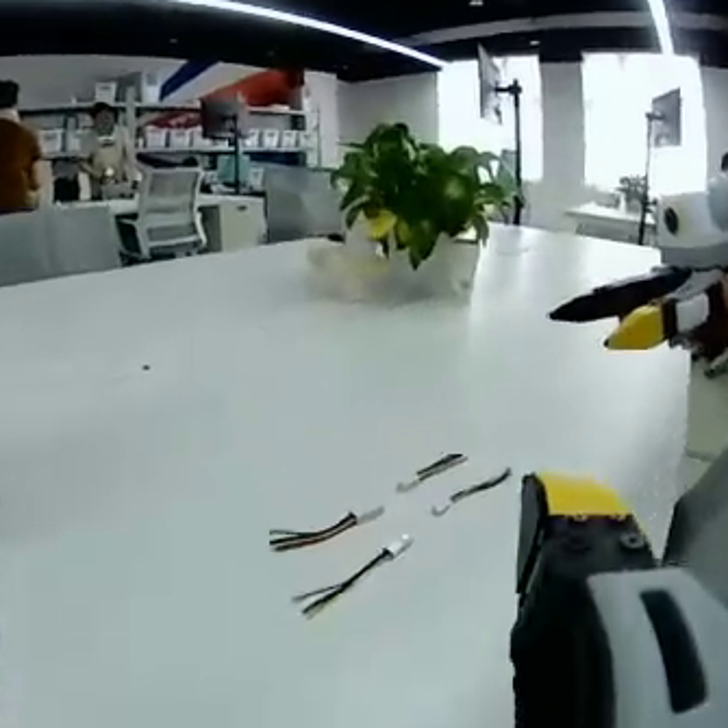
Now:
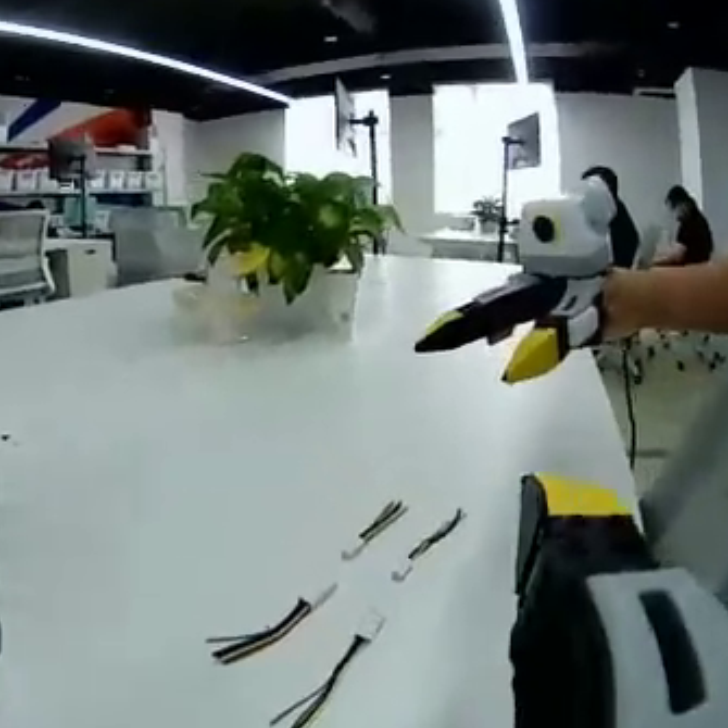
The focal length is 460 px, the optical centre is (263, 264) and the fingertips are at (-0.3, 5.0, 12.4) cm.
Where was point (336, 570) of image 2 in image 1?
[387, 497]
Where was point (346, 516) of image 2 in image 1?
[409, 455]
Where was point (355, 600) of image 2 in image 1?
[394, 523]
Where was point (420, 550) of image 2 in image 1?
[463, 495]
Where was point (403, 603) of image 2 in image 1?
[435, 532]
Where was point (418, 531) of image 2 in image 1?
[467, 479]
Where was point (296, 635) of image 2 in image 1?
[338, 540]
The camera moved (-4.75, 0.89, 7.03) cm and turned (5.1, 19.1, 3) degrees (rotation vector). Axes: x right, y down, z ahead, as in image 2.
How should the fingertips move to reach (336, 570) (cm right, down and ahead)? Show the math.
Match in image 1: (387, 497)
Lens distortion: too large to triangulate
Depth by eye ≈ 25.6 cm
Right of the camera ≈ 4.9 cm
Down from the camera ≈ 20.5 cm
From the fingertips = (right, down, depth) - fingertips = (4.9, 20.5, 25.6) - (-0.3, 5.0, 12.4) = (5.2, 15.5, 13.2) cm
Between the fingers? no
